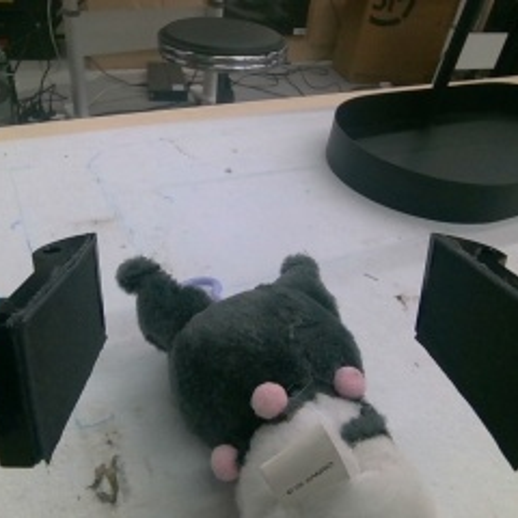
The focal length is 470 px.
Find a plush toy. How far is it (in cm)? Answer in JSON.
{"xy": [260, 346], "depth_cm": 14.5}
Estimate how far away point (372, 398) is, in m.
0.20
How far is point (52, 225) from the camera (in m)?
0.27
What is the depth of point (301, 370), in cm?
14.4
